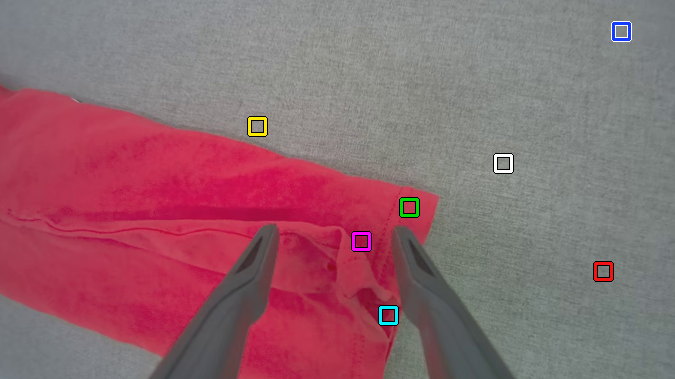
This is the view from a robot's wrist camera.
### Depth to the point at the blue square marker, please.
Around 15.2 centimeters

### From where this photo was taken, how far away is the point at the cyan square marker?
Around 13.7 centimeters

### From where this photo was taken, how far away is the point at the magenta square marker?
Around 14.0 centimeters

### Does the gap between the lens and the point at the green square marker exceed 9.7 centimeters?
Yes

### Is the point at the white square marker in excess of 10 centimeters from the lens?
Yes

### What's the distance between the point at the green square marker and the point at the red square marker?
Around 9.5 centimeters

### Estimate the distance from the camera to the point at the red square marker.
Around 13.6 centimeters

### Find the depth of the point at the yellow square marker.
Around 16.7 centimeters

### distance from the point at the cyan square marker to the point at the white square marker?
Around 9.3 centimeters

